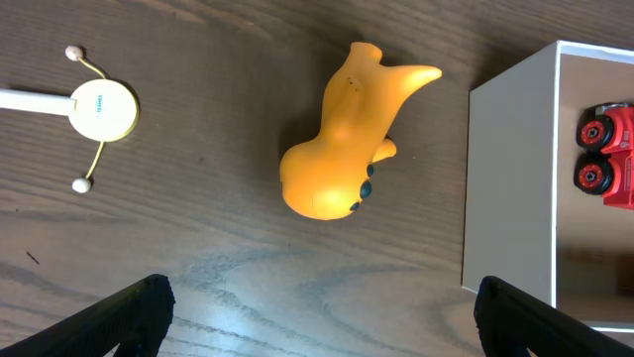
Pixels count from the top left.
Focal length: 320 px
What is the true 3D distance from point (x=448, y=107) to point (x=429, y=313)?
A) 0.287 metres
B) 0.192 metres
B
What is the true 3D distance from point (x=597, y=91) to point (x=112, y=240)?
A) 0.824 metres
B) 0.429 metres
B
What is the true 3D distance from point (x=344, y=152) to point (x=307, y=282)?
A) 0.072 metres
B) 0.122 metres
B
